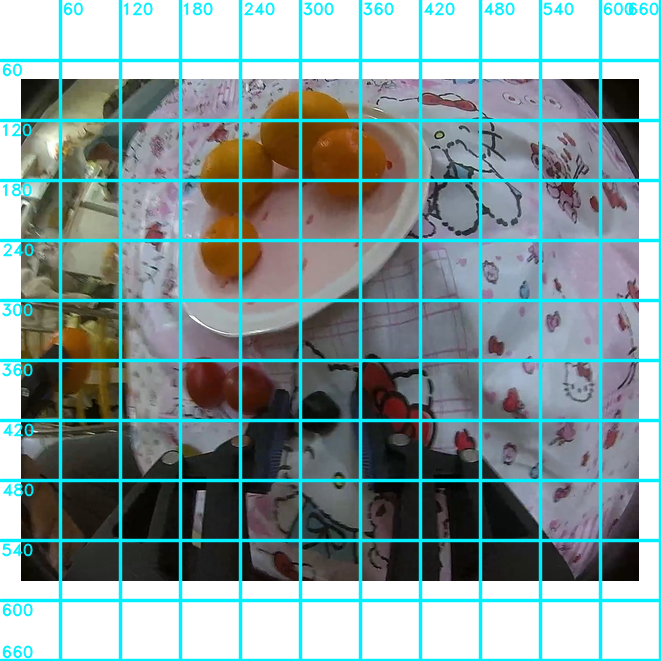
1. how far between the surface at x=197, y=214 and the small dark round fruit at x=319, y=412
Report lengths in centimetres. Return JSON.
{"value_cm": 19.5}
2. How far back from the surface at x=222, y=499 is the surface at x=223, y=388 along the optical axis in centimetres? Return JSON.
{"value_cm": 9.3}
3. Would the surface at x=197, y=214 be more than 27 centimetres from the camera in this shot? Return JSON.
{"value": false}
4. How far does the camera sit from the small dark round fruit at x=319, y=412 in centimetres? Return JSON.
{"value_cm": 11.7}
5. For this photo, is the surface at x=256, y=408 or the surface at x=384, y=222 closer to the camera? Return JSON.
{"value": "surface at x=384, y=222"}
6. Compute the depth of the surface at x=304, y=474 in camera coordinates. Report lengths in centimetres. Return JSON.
{"value_cm": 12.5}
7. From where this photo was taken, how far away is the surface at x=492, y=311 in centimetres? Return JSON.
{"value_cm": 7.8}
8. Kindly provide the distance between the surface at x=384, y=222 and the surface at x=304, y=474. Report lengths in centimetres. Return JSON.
{"value_cm": 14.8}
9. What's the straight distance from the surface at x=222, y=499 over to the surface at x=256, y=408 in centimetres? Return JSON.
{"value_cm": 8.8}
